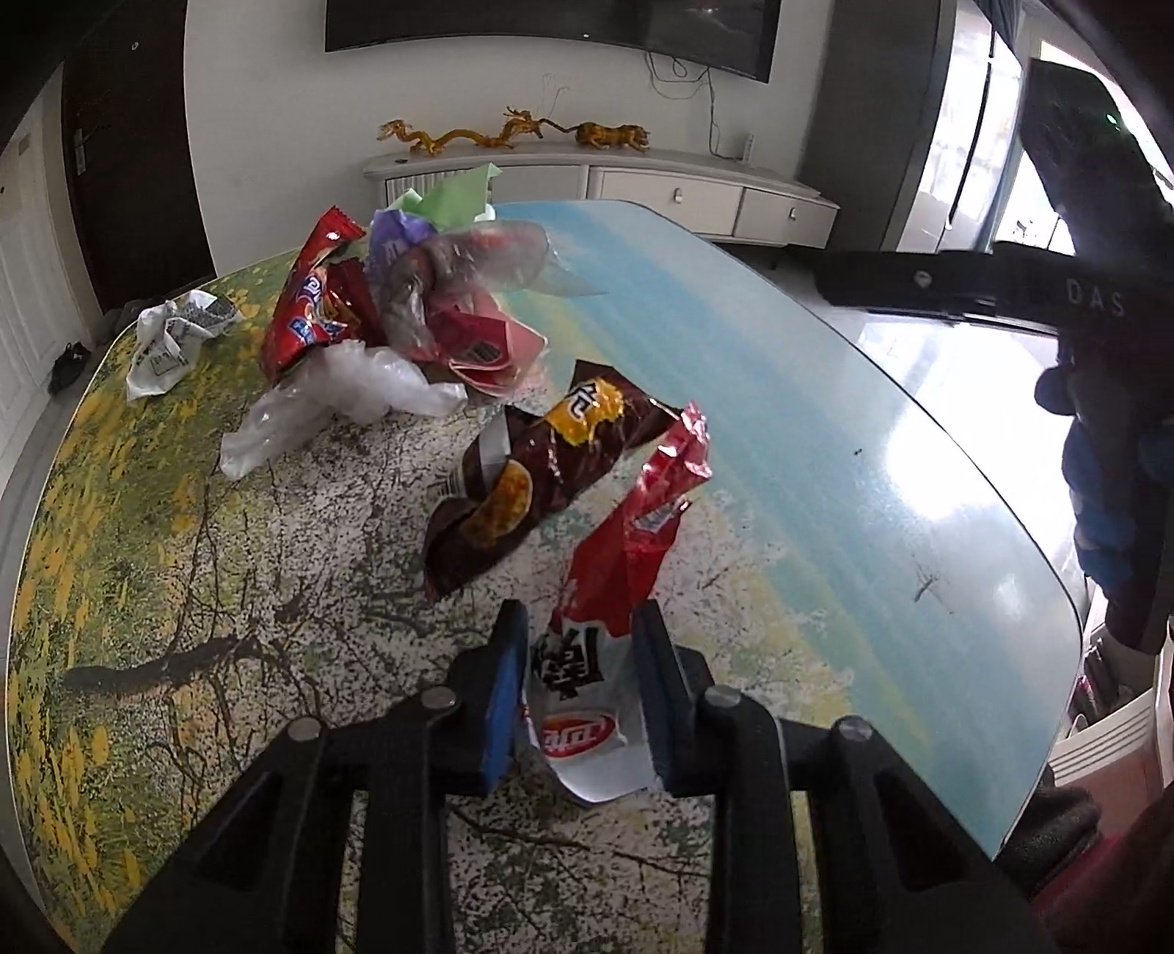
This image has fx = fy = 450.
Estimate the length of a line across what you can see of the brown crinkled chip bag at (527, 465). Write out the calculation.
Real size ≈ 8.8 cm
Edge pixels: (422, 548), (632, 383)
Apparent size = √((632 - 422)² + (548 - 383)²) = 267 px
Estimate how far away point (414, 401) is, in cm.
16.1
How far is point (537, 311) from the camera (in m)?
0.247
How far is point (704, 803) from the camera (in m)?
0.100
